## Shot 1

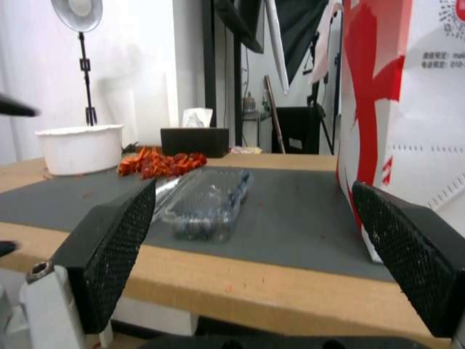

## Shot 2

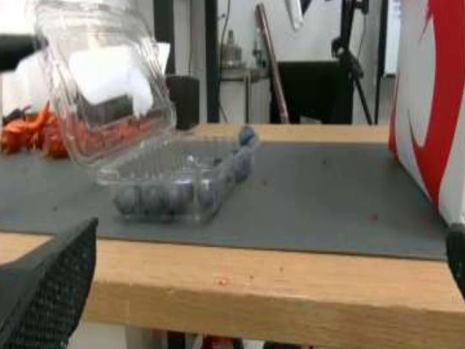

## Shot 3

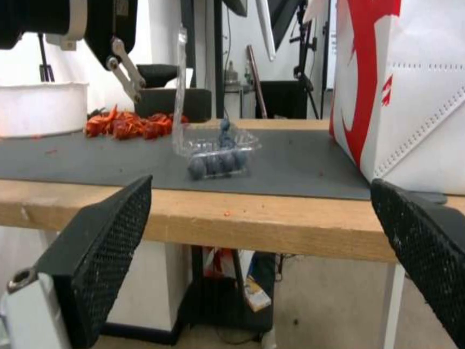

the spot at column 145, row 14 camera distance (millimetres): 873
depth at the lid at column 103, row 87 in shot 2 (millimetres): 327
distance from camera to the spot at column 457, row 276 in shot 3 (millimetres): 70
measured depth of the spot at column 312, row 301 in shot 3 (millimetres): 1349
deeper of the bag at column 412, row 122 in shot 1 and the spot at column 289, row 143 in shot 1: spot at column 289, row 143 in shot 1
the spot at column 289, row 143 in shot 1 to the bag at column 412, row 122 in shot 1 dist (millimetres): 2643
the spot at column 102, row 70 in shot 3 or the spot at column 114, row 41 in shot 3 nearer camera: spot at column 114, row 41 in shot 3
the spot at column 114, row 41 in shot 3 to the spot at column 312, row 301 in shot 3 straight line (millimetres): 1361
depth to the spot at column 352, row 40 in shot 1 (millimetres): 311
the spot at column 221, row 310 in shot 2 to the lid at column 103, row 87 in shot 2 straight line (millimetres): 172
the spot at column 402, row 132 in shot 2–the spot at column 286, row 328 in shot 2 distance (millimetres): 266
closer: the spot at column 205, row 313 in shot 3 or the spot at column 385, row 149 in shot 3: spot at column 385, row 149 in shot 3
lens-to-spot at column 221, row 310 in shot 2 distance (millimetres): 229
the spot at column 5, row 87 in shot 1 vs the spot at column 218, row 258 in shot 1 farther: spot at column 5, row 87 in shot 1
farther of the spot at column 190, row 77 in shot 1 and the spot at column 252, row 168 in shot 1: spot at column 190, row 77 in shot 1
